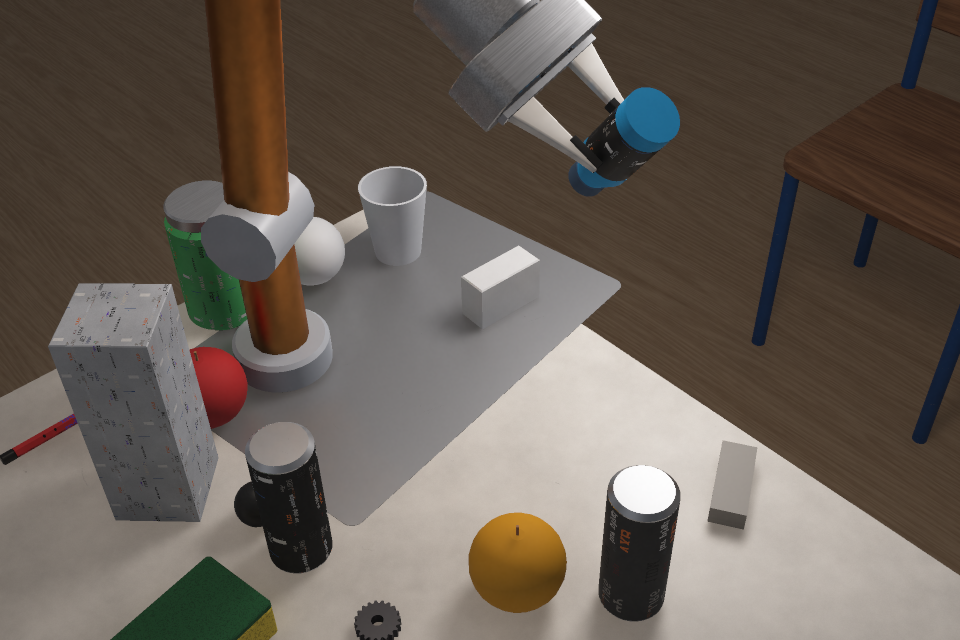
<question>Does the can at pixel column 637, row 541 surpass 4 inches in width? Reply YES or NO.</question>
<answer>NO</answer>
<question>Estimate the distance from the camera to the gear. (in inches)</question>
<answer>approximately 33.9 inches</answer>
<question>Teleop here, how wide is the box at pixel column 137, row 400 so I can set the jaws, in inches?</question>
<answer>approximately 4.1 inches</answer>
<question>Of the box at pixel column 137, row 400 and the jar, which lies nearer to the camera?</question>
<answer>the box</answer>
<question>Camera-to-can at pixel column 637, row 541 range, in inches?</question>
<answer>approximately 31.1 inches</answer>
